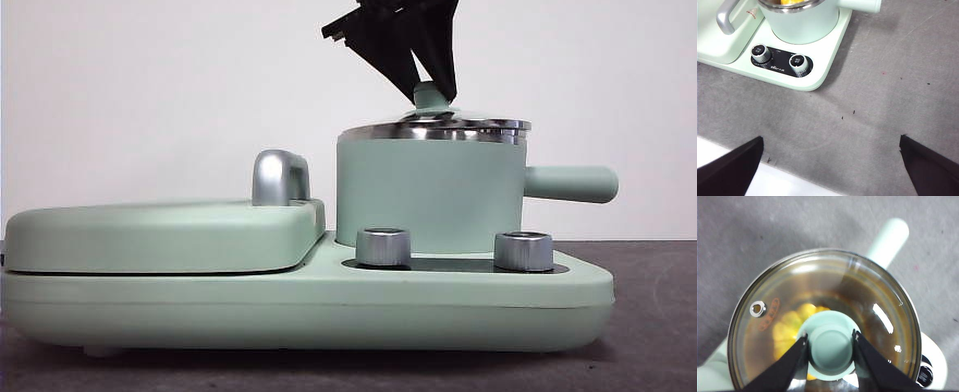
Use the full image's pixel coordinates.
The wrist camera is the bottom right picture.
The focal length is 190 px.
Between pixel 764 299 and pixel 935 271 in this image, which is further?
pixel 935 271

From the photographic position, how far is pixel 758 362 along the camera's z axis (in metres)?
0.15

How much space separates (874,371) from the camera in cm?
7.8

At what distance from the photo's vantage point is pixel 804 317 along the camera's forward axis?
0.16m

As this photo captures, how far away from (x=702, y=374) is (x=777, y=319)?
119 millimetres

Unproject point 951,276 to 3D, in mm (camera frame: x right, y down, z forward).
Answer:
(212, -30, 327)

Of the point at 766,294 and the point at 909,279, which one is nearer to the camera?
the point at 766,294

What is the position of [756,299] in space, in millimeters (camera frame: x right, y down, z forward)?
(-64, 4, 160)

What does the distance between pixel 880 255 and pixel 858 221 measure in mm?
160

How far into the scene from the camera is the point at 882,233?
0.685 feet

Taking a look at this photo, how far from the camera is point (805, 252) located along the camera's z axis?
0.540 ft

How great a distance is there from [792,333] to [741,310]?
0.05m

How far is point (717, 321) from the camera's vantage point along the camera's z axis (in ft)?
0.93

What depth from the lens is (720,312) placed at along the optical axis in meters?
0.29

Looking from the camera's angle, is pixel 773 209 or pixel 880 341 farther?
pixel 773 209

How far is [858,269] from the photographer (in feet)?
0.55

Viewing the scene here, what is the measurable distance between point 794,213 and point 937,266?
26.6cm

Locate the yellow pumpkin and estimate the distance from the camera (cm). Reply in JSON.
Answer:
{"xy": [788, 327], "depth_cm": 15.6}
